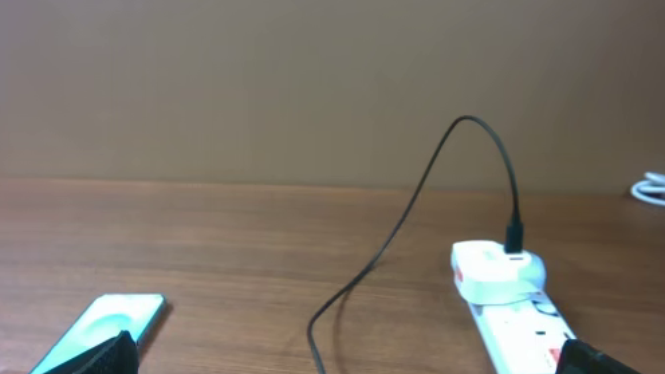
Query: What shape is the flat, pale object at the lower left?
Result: Rectangular, with rounded corners
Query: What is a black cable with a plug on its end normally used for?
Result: It is used to carry power or data to a device.
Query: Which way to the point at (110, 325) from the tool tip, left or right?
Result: left
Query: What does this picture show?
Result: A wooden surface against a plain brownish wall, with a black cable plugged into a white device on the right, a flat pale object on the left, and dark gripper tips at the bottom corners.
